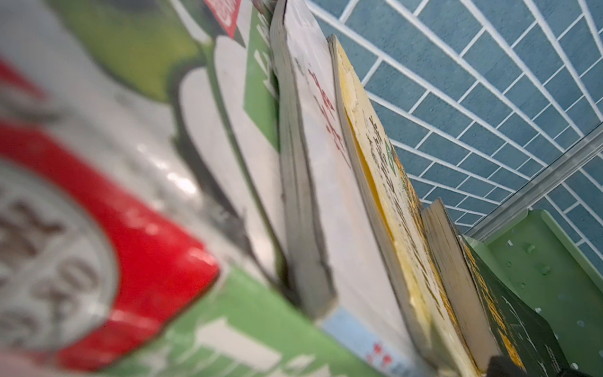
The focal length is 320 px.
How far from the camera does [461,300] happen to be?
19.6 cm

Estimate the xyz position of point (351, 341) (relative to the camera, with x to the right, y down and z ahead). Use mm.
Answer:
(10, 27, 60)

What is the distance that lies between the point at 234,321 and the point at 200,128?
0.031 metres

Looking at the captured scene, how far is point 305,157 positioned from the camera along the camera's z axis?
0.075 meters

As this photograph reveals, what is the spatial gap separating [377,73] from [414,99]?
7.6cm

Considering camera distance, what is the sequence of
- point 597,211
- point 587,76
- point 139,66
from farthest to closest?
1. point 597,211
2. point 587,76
3. point 139,66

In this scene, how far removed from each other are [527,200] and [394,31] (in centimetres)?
61.4

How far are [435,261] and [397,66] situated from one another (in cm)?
21.0

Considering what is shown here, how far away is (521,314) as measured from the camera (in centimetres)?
29.3

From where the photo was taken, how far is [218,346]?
54 millimetres

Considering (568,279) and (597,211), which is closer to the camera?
(568,279)

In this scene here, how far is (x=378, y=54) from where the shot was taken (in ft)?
1.064

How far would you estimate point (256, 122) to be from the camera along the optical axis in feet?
0.252

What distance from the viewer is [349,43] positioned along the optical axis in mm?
305

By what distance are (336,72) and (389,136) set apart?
279 mm

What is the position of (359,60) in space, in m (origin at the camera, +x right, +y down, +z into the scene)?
(0.061, -0.122, 0.323)

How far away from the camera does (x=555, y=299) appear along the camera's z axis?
0.347m

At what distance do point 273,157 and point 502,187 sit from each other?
748 millimetres

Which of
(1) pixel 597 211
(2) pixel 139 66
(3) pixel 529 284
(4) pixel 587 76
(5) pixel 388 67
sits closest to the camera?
(2) pixel 139 66

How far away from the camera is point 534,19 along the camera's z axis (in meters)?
0.350

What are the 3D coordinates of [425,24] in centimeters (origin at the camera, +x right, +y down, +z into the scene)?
(12.8, -15.7, 31.5)

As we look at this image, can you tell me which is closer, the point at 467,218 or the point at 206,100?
the point at 206,100

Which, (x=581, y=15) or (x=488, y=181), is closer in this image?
(x=581, y=15)
